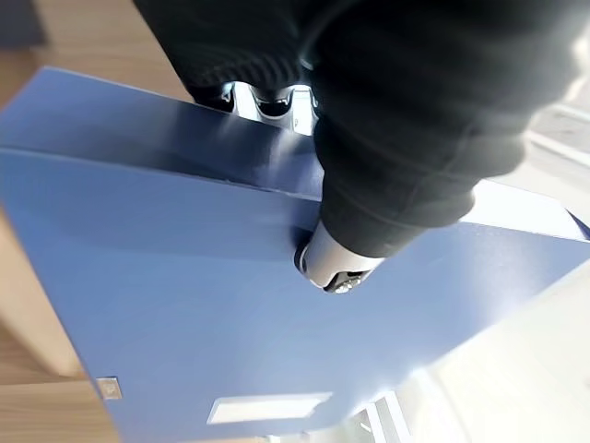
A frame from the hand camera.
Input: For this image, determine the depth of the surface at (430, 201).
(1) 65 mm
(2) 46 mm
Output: (1) 65 mm
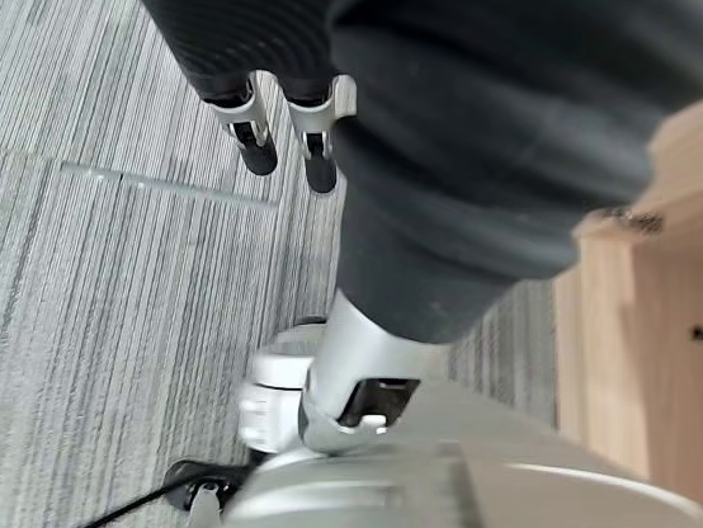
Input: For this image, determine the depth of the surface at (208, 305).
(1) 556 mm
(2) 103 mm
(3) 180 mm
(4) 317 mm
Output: (1) 556 mm
